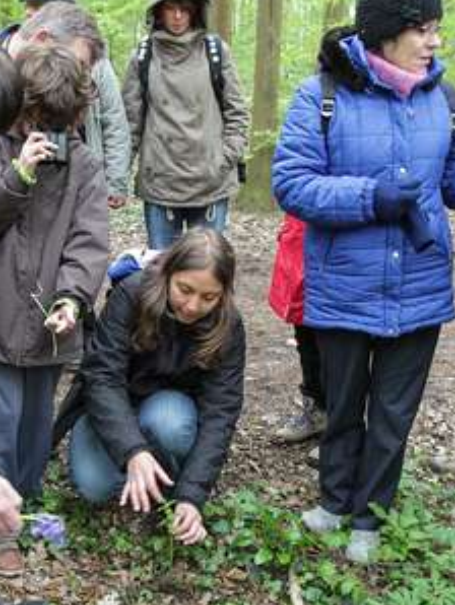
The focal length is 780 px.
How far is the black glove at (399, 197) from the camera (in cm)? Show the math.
Edges: (373, 194), (420, 194)
True span ≈ 17.7 cm
Span in pixels = 420 - 373 = 47 px
Depth = focal length * true span / span in pixels = 780 * 17.7 / 47 = 293.7 cm
